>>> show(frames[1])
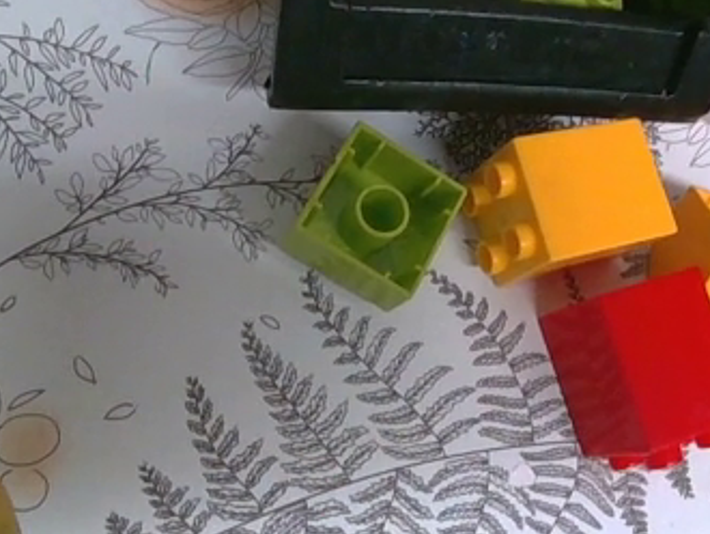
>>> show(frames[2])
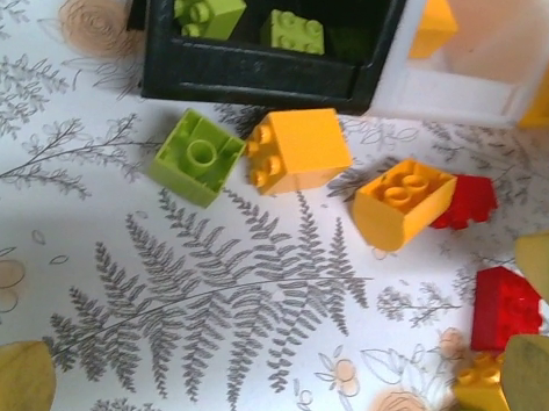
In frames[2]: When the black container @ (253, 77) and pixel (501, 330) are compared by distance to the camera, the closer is the black container @ (253, 77).
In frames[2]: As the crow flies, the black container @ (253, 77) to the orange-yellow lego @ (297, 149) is 3.9 cm.
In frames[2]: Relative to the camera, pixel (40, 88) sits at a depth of 20.1 cm.
